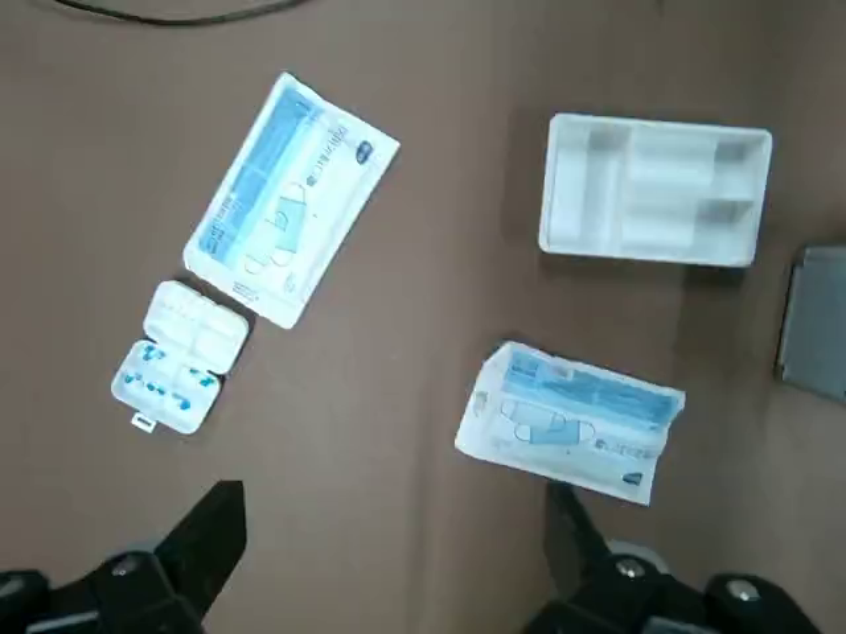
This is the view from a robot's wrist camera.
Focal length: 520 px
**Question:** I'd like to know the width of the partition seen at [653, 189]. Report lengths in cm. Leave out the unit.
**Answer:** 14.8

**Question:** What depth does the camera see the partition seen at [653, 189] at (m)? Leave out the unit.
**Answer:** 0.575

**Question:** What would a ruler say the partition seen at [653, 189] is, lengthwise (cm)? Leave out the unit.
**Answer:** 23.8

